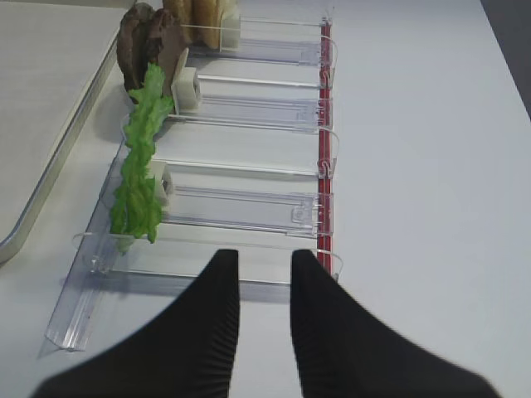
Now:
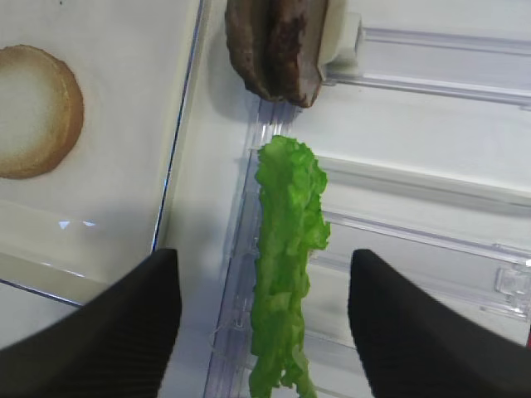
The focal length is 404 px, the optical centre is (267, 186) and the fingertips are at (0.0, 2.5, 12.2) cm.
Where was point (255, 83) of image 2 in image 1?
[131, 73]
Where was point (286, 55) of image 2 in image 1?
[151, 53]
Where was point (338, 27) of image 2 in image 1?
[180, 71]
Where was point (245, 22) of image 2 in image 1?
[129, 35]
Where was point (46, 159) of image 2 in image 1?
out of view
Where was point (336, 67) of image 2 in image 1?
[184, 108]
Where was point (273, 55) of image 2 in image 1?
[144, 55]
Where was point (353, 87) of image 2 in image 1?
[196, 125]
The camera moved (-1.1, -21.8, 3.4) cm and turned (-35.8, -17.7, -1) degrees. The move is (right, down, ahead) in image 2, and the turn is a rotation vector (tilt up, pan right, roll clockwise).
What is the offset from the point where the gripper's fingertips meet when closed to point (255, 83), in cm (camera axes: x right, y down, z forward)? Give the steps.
Same point in image 1: (131, 73)
Lens distortion: small
Corrected for the turn = (131, 73) rotated by (35.8, 17.7, 1) degrees = (236, -298)
Disparity in y = -298 - 83 = -381 px
Pixels from centre = -298 - 186 = -484 px
Depth = (focal length * move down - pixels from centre * move ahead) / disparity = (404 * (-21.8) - (-484) * 3.4) / (-381) = (-8807.2 - (-1645.6)) / (-381) = -7161.6 / (-381) = 18.8 cm
Right of the camera = (x - centre x) * depth / focal length = (255 - 267) * 18.8 / 404 = -0.6 cm
Down from the camera = (y - centre y) * depth / focal length = (83 - 186) * 18.8 / 404 = -4.8 cm
From the fingertips = (right, down, depth) - fingertips = (-0.6, -4.8, 18.8) - (0.0, 2.5, 12.2) = (-0.6, -7.3, 6.6) cm
Between the fingers? no
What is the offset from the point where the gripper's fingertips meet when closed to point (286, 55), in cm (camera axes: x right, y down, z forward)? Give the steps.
Same point in image 1: (151, 53)
Lens distortion: small
Corrected for the turn = (151, 53) rotated by (35.8, 17.7, 1) degrees = (261, -350)
Disparity in y = -350 - 55 = -405 px
Pixels from centre = -350 - 186 = -536 px
Depth = (focal length * move down - pixels from centre * move ahead) / disparity = (404 * (-21.8) - (-536) * 3.4) / (-405) = (-8807.2 - (-1822.4)) / (-405) = -6984.8 / (-405) = 17.2 cm
Right of the camera = (x - centre x) * depth / focal length = (286 - 267) * 17.2 / 404 = 0.8 cm
Down from the camera = (y - centre y) * depth / focal length = (55 - 186) * 17.2 / 404 = -5.6 cm
From the fingertips = (right, down, depth) - fingertips = (0.8, -5.6, 17.2) - (0.0, 2.5, 12.2) = (0.8, -8.1, 5.0) cm
Between the fingers? no
